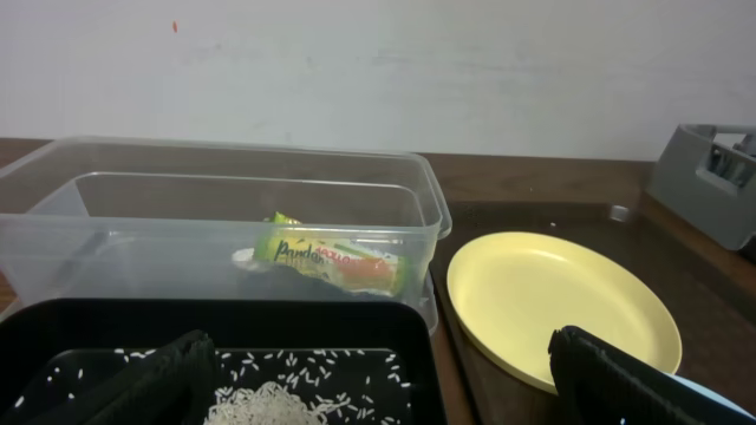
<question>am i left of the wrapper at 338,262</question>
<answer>No</answer>
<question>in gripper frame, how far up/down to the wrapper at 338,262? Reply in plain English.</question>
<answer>The gripper should go 2.9 inches down.</answer>
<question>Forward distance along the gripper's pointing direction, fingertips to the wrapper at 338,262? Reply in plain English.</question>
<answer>Around 6.0 inches to go.</answer>
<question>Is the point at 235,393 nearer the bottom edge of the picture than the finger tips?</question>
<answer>Yes.</answer>
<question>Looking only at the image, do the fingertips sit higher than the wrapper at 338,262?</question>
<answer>No.</answer>
